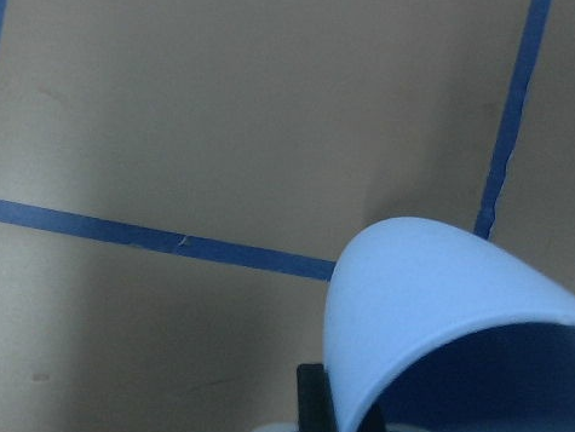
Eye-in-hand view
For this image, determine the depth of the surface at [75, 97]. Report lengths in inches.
About 9.8 inches

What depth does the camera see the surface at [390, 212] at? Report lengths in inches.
About 10.6 inches

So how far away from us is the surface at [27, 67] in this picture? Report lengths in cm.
About 24.5 centimetres

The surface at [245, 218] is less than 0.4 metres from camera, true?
Yes

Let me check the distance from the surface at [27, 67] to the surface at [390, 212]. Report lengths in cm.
About 17.7 centimetres

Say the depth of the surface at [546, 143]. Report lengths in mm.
About 271 millimetres

